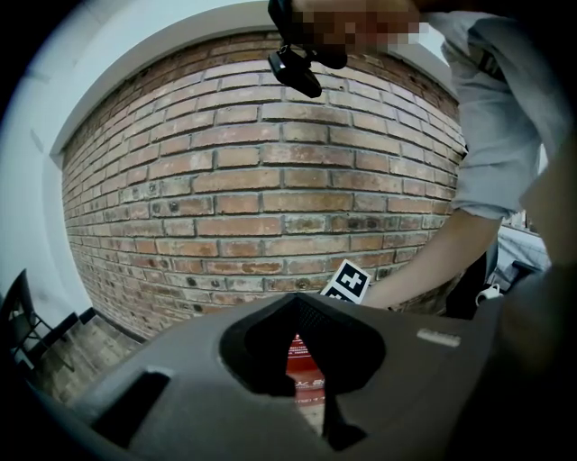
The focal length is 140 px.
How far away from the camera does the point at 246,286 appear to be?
0.38 m

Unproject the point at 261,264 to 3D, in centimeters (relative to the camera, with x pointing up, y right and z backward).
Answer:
(-9.9, -8.0, -36.6)

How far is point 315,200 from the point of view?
33.8cm

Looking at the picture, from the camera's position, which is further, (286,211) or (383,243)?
(383,243)

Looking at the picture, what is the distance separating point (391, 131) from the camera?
303 mm

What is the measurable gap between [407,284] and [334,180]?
0.28 m

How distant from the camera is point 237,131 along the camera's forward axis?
0.938ft

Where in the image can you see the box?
[306,368]

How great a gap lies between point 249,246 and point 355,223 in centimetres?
29.7

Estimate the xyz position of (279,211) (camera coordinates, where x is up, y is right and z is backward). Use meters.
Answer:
(0.045, -0.030, -0.343)

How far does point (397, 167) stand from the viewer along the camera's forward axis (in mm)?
328

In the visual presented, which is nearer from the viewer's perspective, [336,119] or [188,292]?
[336,119]

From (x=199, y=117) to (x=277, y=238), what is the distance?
1.311 ft

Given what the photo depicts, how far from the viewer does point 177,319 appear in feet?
1.32

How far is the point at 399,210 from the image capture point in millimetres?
359

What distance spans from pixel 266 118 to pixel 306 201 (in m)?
0.24

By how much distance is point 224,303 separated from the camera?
0.39 metres
